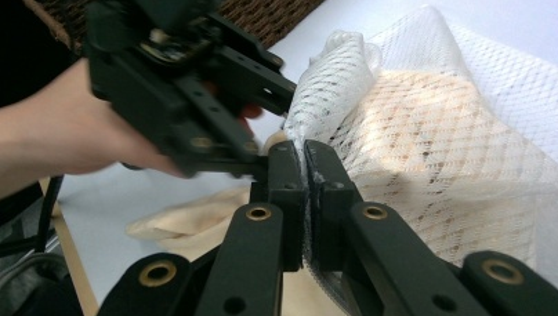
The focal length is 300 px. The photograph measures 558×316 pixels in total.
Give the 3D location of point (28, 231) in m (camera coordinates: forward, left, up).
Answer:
(1.154, 0.964, -0.282)

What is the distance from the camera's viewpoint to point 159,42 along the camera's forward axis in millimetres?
129

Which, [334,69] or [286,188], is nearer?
[286,188]

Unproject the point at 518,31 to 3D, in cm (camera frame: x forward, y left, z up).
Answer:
(27.0, -21.9, 11.6)

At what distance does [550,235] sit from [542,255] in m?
0.013

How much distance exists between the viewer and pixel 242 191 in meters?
0.269

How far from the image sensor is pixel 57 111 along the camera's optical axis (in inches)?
6.48

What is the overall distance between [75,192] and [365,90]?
34.6cm

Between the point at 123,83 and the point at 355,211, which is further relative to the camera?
the point at 123,83

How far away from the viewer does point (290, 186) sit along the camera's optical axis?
3.19 inches

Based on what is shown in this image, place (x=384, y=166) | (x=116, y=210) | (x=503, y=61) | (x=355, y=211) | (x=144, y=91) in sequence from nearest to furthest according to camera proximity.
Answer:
(x=355, y=211)
(x=144, y=91)
(x=384, y=166)
(x=503, y=61)
(x=116, y=210)

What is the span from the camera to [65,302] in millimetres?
317

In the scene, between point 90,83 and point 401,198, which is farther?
point 401,198

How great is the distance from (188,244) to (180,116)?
0.527ft

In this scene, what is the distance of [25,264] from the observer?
37.6cm

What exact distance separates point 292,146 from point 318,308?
139mm

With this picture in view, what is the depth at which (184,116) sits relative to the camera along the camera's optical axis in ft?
0.432

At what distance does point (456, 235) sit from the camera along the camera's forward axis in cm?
17.0

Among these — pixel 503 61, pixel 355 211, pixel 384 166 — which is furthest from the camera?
pixel 503 61

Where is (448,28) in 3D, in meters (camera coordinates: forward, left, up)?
(0.285, -0.163, 0.125)

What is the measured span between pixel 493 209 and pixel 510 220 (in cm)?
1.2

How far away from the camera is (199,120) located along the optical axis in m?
0.135

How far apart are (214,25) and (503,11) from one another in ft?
0.960
